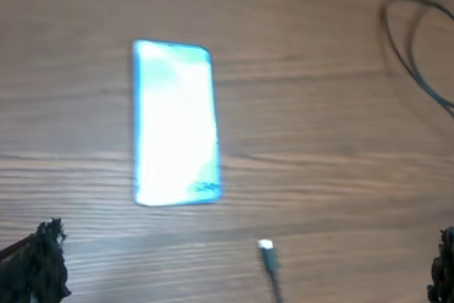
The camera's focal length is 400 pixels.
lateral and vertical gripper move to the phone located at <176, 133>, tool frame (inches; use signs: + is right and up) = [-3, -4]
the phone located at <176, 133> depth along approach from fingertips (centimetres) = 25
